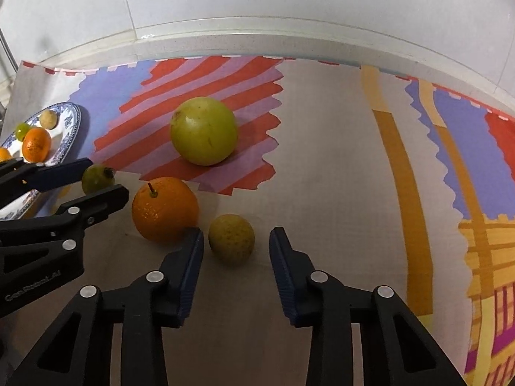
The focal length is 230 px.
Is the big yellow-green fruit at 202,124's width under 2 cm? Yes or no? No.
what depth is the blue-and-white plate at
(Unit: centimetres) About 21.2 cm from the camera.
I want to know how far the orange at 163,207 is from the camera. (Unit: centimetres) 11.7 cm from the camera.
Give the 3D distance separating the green fruit at 97,176 and the blue-and-white plate at 64,133. (Unit: centimetres) Roughly 12.8 cm.
